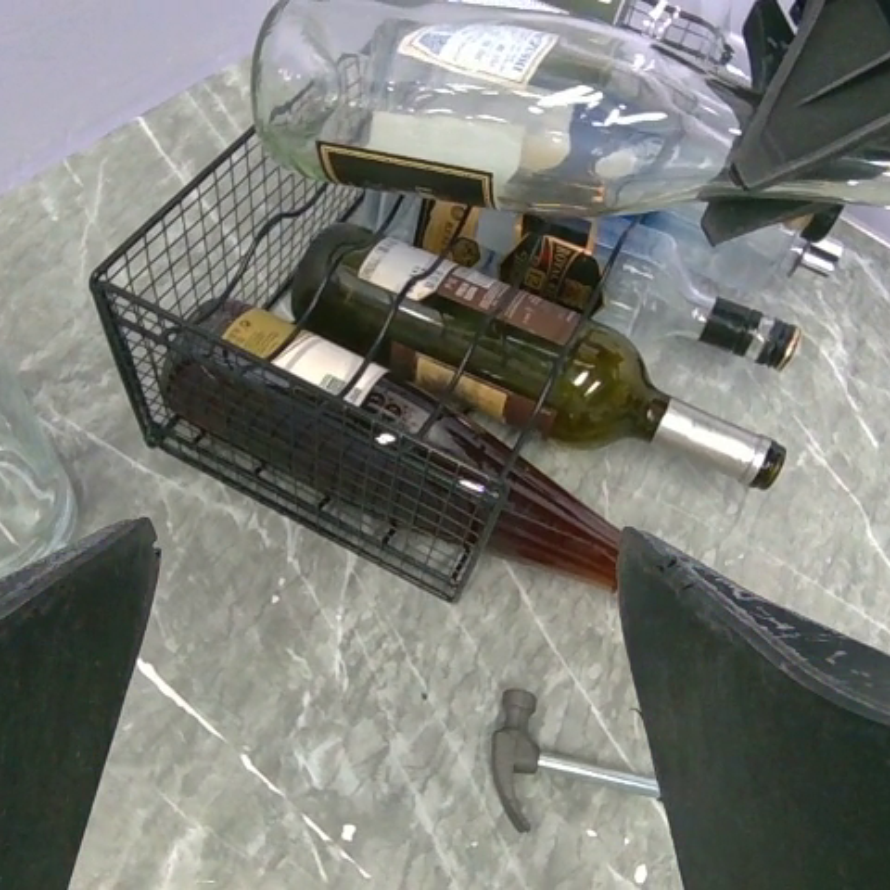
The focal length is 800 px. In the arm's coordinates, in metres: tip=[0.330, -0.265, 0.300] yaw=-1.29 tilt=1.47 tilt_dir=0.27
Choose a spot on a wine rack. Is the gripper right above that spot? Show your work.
Wine rack: at (338, 464)
Spot straight below the gripper: (342, 806)
Gap right in the image ≈ -0.014 m
Gap up in the image ≈ 0.153 m
Image right, in the arm's axes = (cos(yaw), sin(yaw)) = (cos(-1.29), sin(-1.29)) = (0.277, -0.961)
Image up, in the arm's axes = (-sin(yaw), cos(yaw)) = (0.961, 0.277)
Move = gap right × image right + gap up × image up = -0.014 × (0.277, -0.961) + 0.153 × (0.961, 0.277) = (0.143, 0.056) m
Goal = tip + move = (0.330, -0.265) + (0.143, 0.056) = (0.473, -0.209) m
Distance to move = √(0.143² + 0.056²) = 0.154 m
Lined up (within 0.02 m)? 0.154 ≥ 0.02, so no
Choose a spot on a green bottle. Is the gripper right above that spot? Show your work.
Green bottle: at (560, 371)
Spot straight below the gripper: (342, 806)
Gap right in the image ≈ 0.103 m
Gap up in the image ≈ 0.211 m
Image right, in the arm's axes = (cos(yaw), sin(yaw)) = (cos(-1.29), sin(-1.29)) = (0.277, -0.961)
Image up, in the arm's axes = (-sin(yaw), cos(yaw)) = (0.961, 0.277)
Move = gap right × image right + gap up × image up = 0.103 × (0.277, -0.961) + 0.211 × (0.961, 0.277) = (0.231, -0.041) m
Goal = tip + move = (0.330, -0.265) + (0.231, -0.041) = (0.561, -0.306) m
Distance to move = √(0.231² + (-0.041)²) = 0.235 m
Lined up (within 0.02 m)? 0.235 ≥ 0.02, so no
